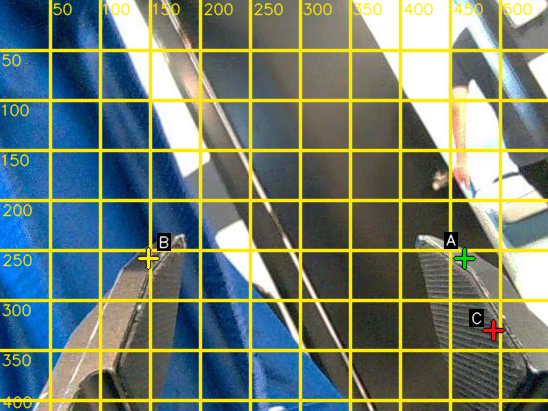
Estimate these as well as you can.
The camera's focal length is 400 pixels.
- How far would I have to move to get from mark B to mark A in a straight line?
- ~3 inches
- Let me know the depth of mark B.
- ~4 inches
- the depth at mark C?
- ~3 inches
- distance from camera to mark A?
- ~4 inches
